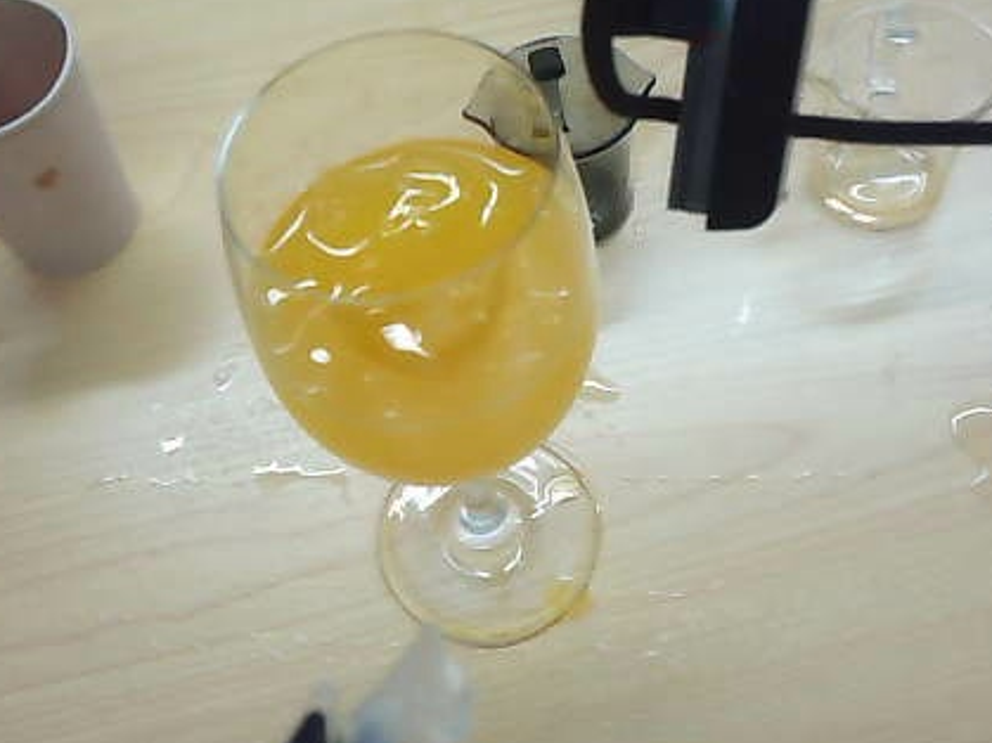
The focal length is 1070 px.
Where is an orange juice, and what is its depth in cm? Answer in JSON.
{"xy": [417, 306], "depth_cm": 19.7}
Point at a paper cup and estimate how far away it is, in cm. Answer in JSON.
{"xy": [24, 152], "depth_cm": 37.7}
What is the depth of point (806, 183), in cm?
42.5
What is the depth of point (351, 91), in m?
0.225
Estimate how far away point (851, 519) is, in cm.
35.4
